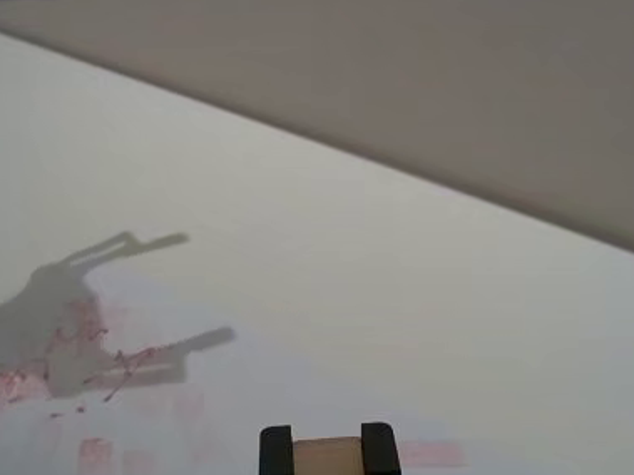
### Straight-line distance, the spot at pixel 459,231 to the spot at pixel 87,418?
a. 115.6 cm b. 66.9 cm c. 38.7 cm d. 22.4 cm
d

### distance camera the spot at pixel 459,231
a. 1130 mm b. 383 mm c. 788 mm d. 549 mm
b

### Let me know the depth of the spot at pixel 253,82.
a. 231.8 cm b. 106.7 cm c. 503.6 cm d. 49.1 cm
d

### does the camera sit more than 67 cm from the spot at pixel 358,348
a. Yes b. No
b

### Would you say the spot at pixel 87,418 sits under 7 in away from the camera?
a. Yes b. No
b

